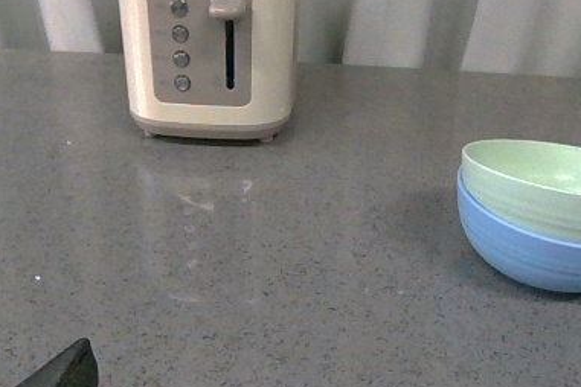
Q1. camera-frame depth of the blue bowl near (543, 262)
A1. 352 millimeters

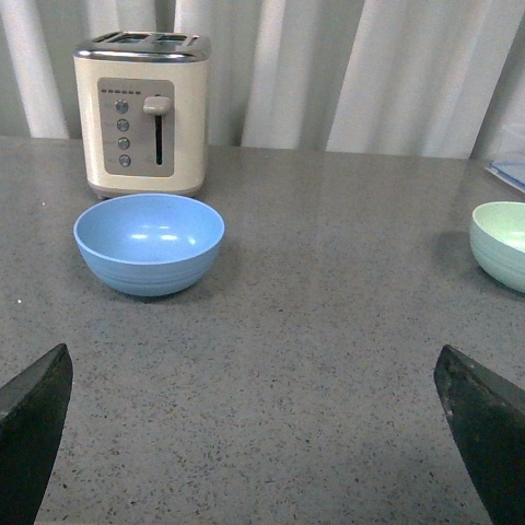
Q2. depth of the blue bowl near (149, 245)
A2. 449 millimeters

